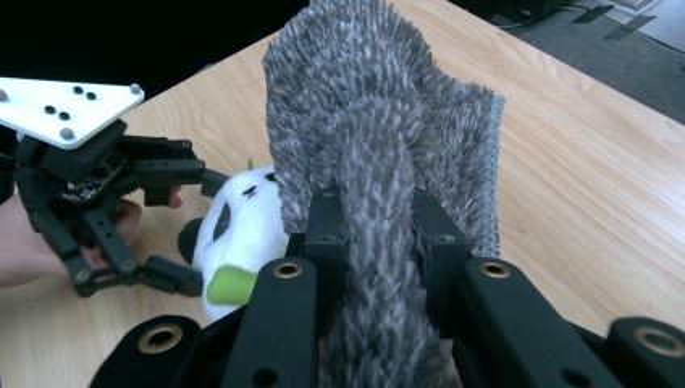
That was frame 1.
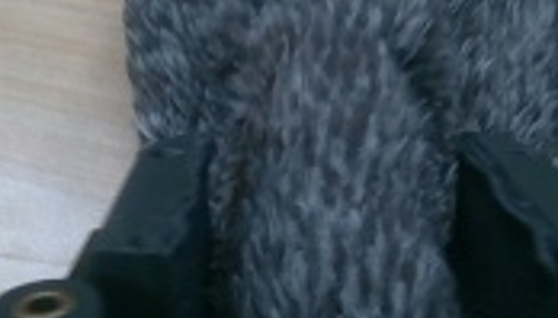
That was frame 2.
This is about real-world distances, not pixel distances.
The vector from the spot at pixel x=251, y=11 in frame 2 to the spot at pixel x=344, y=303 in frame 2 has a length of 0.045 meters.
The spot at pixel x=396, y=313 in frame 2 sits 0.072 meters from the camera.
